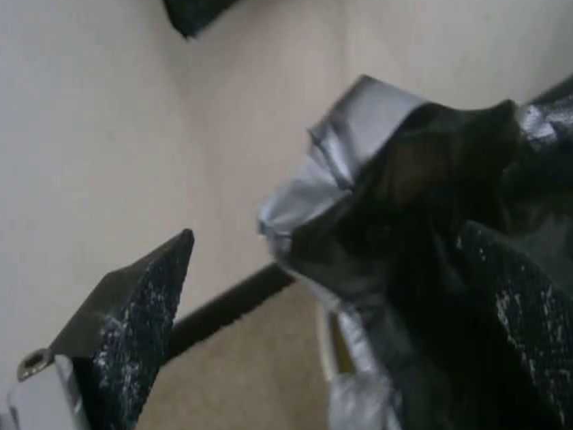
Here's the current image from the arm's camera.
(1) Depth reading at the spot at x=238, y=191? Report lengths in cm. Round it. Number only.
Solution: 55
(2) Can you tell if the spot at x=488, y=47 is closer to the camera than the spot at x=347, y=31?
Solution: No.
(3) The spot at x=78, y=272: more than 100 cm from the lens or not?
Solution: No.
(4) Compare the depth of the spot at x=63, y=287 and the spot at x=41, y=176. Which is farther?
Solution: spot at x=63, y=287
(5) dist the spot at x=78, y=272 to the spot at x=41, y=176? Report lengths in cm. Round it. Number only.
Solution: 12
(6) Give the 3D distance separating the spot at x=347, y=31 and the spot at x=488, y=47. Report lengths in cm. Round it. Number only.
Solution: 30
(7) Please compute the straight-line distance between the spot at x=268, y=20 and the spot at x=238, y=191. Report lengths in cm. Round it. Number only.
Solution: 20
